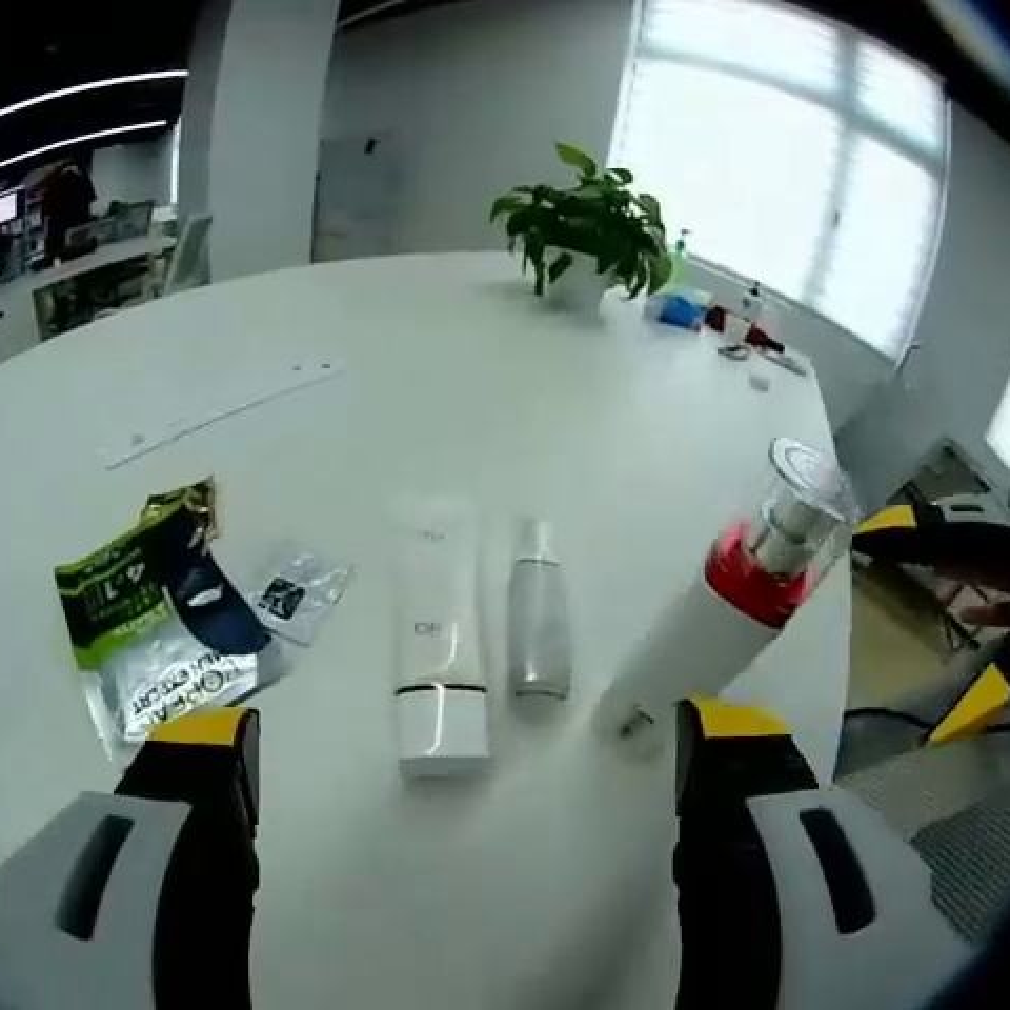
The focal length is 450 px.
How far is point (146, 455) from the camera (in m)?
0.326
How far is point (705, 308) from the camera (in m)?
1.111
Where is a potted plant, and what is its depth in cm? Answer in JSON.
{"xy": [590, 236], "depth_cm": 70.3}
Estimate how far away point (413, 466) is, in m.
0.359
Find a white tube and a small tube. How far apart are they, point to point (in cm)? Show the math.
White tube: at (440, 678), depth ≈ 19.0 cm
Small tube: at (539, 611), depth ≈ 22.8 cm
Gap in the image plane ≈ 5.5 cm
Depth gap = 22.8 - 19.0 = 3.8 cm
Total distance = √(gap in the image plane² + depth gap²) = √(5.5² + 3.8²) = 6.7 cm
